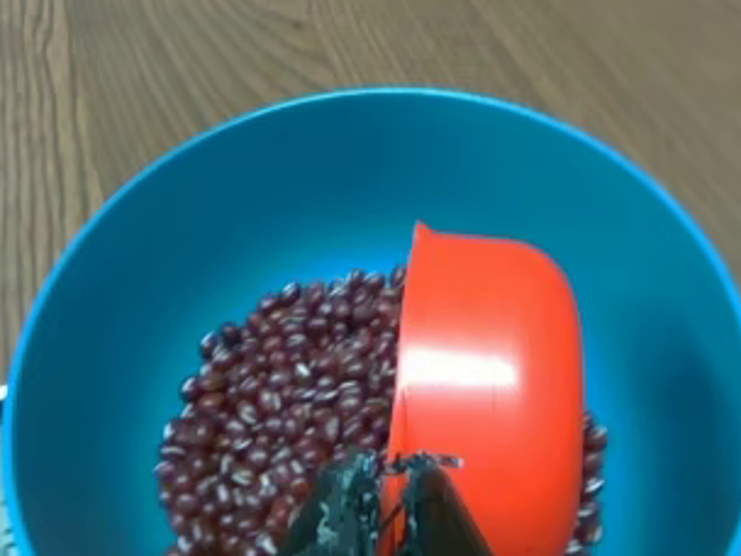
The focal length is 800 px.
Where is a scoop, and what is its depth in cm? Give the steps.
Position in the image: (491, 381)
Edge pixels: (395, 398), (582, 417)
Size in pixels = √((582 - 395)² + (417 - 398)²) = 188 px
True size ≈ 3.2 cm
Distance = focal length × true size / size in pixels = 800 × 3.2 / 188 = 13.6 cm
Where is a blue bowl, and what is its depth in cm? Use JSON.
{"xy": [283, 198], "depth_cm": 24.4}
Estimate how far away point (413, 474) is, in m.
0.09
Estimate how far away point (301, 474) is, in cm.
20.6
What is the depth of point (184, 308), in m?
0.23
